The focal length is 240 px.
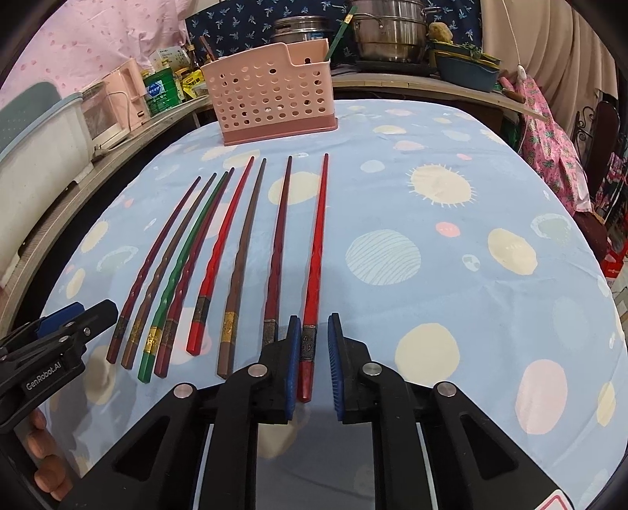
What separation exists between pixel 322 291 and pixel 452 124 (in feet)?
1.211

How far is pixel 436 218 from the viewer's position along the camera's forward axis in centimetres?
17.0

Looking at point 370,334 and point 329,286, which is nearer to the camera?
point 370,334

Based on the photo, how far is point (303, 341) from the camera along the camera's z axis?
0.407ft

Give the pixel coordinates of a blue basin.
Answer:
(464,70)

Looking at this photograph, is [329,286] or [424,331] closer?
[424,331]

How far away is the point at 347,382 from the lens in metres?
0.069

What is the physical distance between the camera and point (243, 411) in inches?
2.12

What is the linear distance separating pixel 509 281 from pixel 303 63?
1.258 feet

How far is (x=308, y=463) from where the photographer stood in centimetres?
8.4

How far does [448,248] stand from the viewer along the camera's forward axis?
150 millimetres

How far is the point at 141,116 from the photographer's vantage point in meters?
0.519

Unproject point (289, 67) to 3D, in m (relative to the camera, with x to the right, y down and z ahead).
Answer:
(-0.034, -0.259, 0.243)

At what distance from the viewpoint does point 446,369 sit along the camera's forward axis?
0.334 ft

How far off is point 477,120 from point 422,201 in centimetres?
35.4

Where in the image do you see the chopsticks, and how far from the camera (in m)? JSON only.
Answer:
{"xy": [316, 274], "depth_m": 0.151}

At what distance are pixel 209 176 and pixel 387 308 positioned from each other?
262mm

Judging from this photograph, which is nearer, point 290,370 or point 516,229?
point 290,370

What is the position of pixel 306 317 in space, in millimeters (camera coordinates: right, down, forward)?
(-5, 30, 133)
